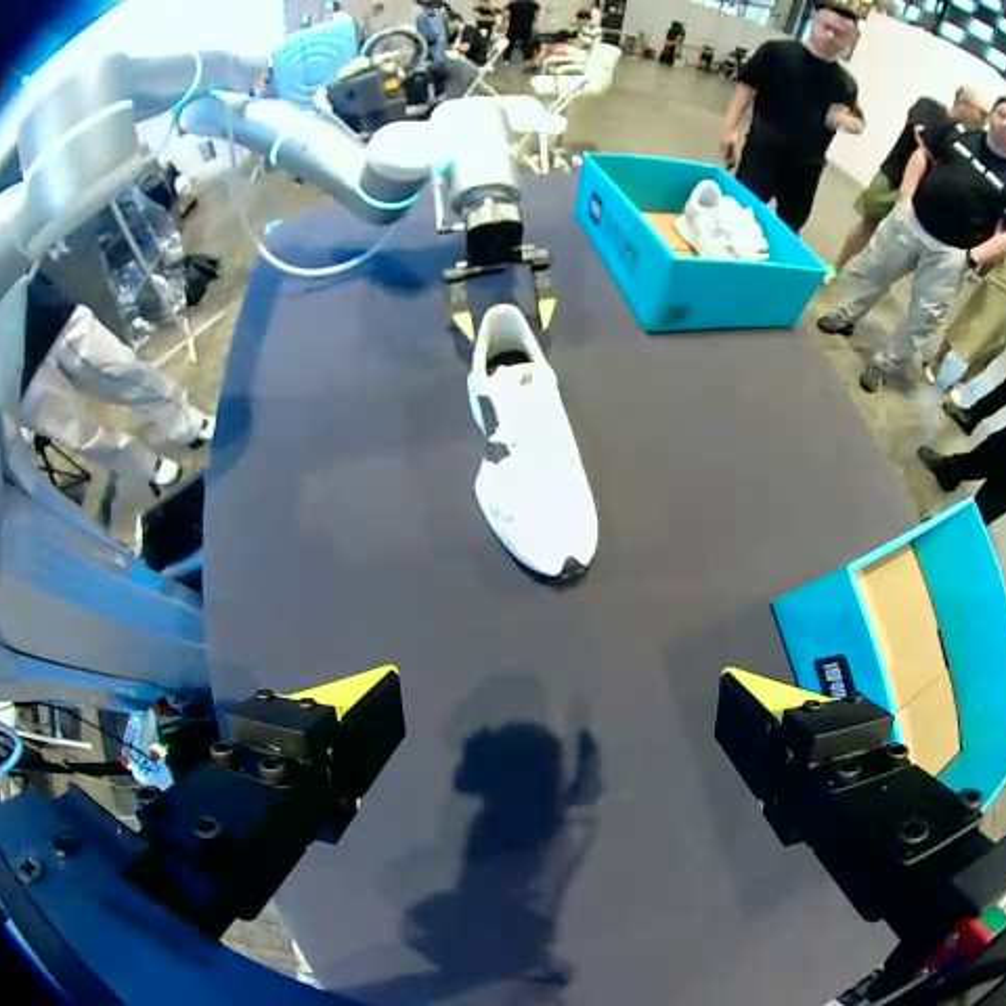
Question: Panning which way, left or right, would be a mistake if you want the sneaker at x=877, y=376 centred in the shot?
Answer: left

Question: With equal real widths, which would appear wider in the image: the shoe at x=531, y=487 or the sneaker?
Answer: the shoe

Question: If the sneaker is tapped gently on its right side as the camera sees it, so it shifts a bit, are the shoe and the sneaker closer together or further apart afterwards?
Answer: closer together

